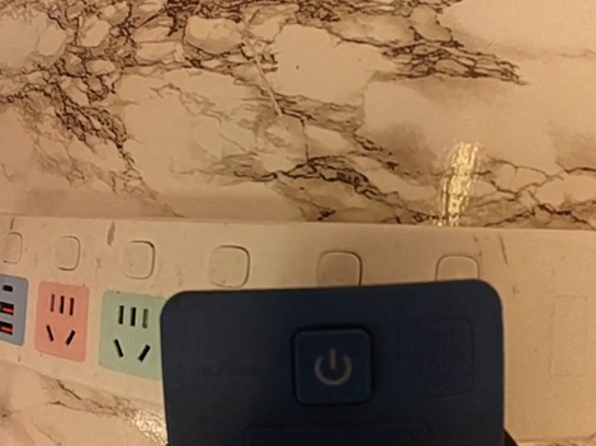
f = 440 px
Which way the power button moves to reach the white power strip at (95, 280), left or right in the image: left.
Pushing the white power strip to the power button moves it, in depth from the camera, closer
